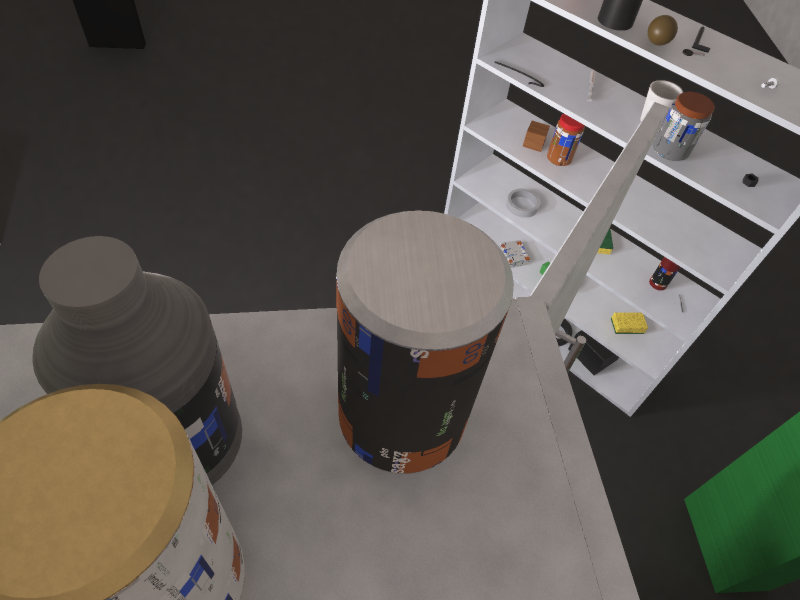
What's the depth of the can at (415, 334) in this frame?
A: 0.206 metres
B: 0.420 metres
Answer: A
Please report the distance between the lens and the bottle at (136, 342).
A: 0.209 metres
B: 0.357 metres
C: 0.610 metres
D: 0.123 metres
Answer: A
What's the distance from my viewpoint to the surface at (338, 320)?
A: 0.470 metres
B: 0.118 metres
C: 0.235 metres
Answer: C
Does the surface at (313, 297) lie farther from the camera than the surface at (570, 449)?
A: No
B: Yes
Answer: B
Check whether the distance from the camera to the surface at (270, 190) is below 1.8 metres.
A: Yes
B: No
Answer: B
distance the bottle at (136, 342) and the surface at (337, 498)
A: 0.780 metres
B: 0.430 metres
C: 0.130 metres
D: 0.237 metres
Answer: C
